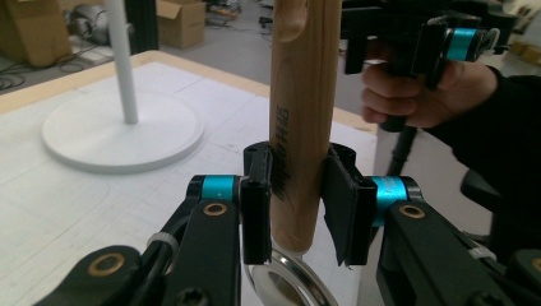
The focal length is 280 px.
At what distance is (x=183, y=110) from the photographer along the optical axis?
17.79 inches

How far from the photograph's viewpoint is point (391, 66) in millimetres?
239

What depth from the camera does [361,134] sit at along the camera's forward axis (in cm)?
51.4

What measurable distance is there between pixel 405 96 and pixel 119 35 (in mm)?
325

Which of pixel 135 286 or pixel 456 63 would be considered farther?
pixel 456 63

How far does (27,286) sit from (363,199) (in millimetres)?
280

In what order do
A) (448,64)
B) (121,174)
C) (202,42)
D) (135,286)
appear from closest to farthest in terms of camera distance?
(135,286)
(448,64)
(121,174)
(202,42)

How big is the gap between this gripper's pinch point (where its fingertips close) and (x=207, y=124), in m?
0.36

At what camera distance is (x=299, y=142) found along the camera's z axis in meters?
0.09

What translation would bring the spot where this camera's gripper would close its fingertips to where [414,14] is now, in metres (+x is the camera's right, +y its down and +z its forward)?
(0.092, -0.106, 0.082)

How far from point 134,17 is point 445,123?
1413 mm

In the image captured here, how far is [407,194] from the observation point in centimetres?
7.5

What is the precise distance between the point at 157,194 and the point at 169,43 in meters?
2.49

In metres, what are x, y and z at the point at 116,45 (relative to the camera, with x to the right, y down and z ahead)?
(-0.187, -0.131, 0.334)

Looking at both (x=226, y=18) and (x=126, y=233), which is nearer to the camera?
(x=126, y=233)

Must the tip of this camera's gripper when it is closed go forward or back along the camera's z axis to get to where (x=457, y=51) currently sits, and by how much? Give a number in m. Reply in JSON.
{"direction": "forward", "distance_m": 0.057}

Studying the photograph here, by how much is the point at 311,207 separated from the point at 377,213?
0.098 feet

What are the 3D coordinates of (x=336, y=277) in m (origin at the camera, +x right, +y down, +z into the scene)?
(0.064, 0.122, 0.270)

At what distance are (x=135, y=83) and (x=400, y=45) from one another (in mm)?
463

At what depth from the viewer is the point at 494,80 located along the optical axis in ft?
0.80

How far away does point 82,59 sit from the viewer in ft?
6.44

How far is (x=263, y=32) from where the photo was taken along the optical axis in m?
3.34

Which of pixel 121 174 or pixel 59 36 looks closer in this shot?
pixel 121 174

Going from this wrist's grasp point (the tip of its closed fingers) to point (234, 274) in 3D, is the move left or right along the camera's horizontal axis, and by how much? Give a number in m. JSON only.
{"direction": "left", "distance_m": 0.016}

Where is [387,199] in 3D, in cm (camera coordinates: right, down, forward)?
(3.1, 1.2, 7.4)

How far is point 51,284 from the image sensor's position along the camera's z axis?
22.3 centimetres

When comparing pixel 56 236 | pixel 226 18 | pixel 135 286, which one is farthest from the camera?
pixel 226 18
